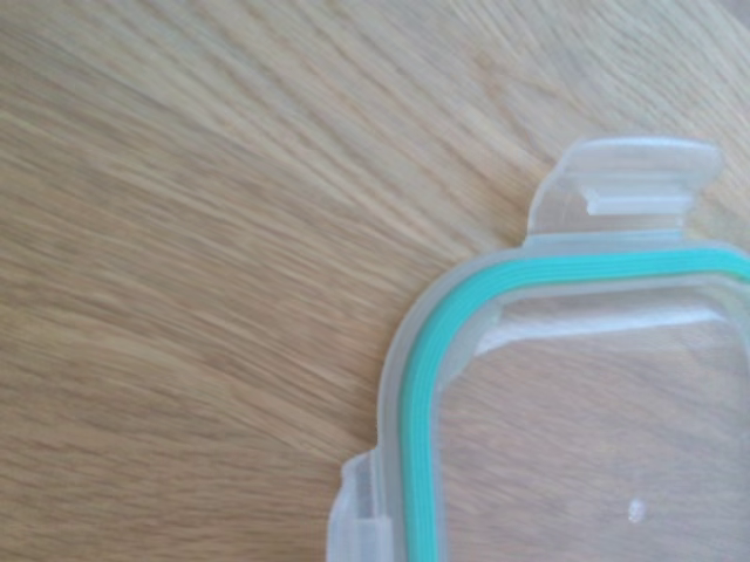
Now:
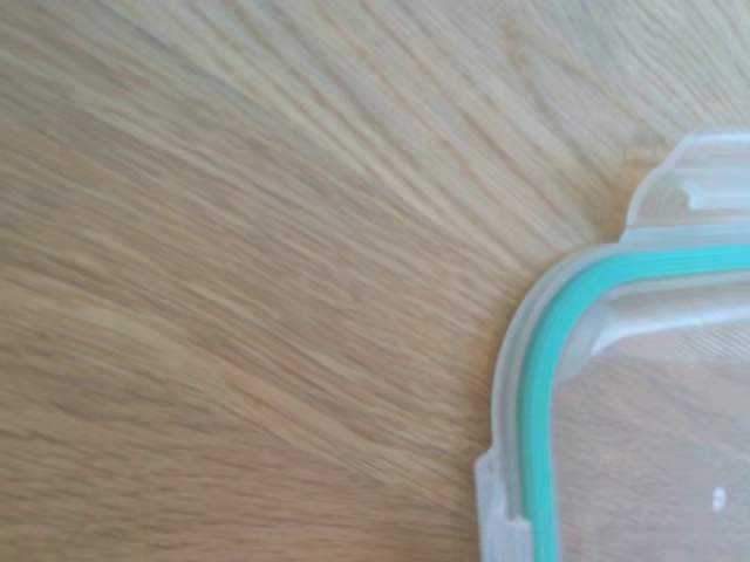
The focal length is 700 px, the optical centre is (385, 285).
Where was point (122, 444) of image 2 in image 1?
[144, 452]
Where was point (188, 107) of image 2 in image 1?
[188, 158]
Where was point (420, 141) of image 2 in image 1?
[401, 170]
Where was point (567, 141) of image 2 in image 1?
[544, 158]
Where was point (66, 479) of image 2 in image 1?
[98, 484]
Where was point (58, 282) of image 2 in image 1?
[83, 317]
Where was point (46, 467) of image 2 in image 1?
[80, 474]
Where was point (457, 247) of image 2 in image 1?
[441, 264]
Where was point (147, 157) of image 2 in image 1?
[154, 205]
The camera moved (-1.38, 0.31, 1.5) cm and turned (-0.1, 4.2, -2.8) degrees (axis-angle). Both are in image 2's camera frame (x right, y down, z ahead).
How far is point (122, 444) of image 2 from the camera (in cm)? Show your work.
In image 1: (144, 452)
Lens distortion: small
With the camera's turn undone = (144, 452) rotated by (0.1, -4.2, 2.8) degrees = (77, 442)
Disparity in x = 77 - 122 = -45 px
Pixels from centre = 77 - 385 = -308 px
Depth = (focal length × move right - pixels from centre × move ahead) / disparity = (700 × (-1.38) - (-308) × 1.5) / (-45) = (-966 - (-462)) / (-45) = -504 / (-45) = 11.2 cm
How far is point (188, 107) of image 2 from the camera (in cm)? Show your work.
In image 1: (188, 158)
Lens distortion: small
With the camera's turn undone = (188, 158) rotated by (0.1, -4.2, 2.8) degrees = (138, 143)
Disparity in x = 138 - 188 = -50 px
Pixels from centre = 138 - 385 = -247 px
Depth = (focal length × move right - pixels from centre × move ahead) / disparity = (700 × (-1.38) - (-247) × 1.5) / (-50) = (-966 - (-370.5)) / (-50) = -595.5 / (-50) = 11.9 cm
